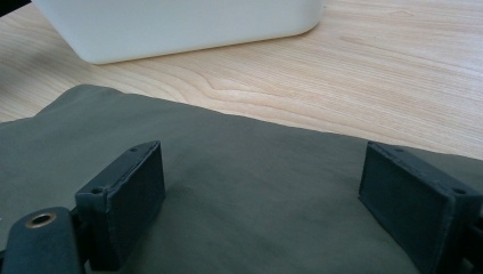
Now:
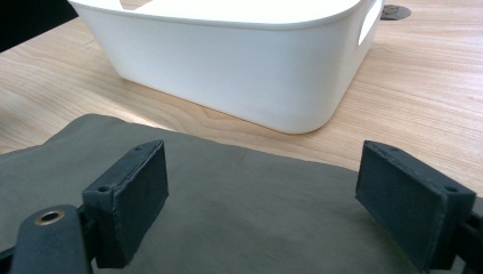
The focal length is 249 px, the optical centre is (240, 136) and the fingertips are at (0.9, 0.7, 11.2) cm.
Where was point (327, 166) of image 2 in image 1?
[346, 137]
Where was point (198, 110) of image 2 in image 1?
[201, 80]
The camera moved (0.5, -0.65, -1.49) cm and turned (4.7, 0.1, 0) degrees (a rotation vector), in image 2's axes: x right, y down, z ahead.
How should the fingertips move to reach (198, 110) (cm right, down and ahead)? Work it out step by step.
In image 1: (201, 80)
Lens distortion: small
Corrected for the turn = (201, 80) rotated by (-4.7, -0.1, 0) degrees = (201, 101)
Parallax in y = 101 - 110 = -9 px, too small to triangulate
Depth ≈ 24.1 cm
Right of the camera = (x - centre x) * depth / focal length = (198 - 240) * 24.1 / 249 = -4.1 cm
Down from the camera = (y - centre y) * depth / focal length = (110 - 136) * 24.1 / 249 = -2.5 cm
From the fingertips = (right, down, depth) - fingertips = (-4.1, -2.5, 24.1) - (0.9, 0.7, 11.2) = (-5.0, -3.2, 12.9) cm
Between the fingers? no
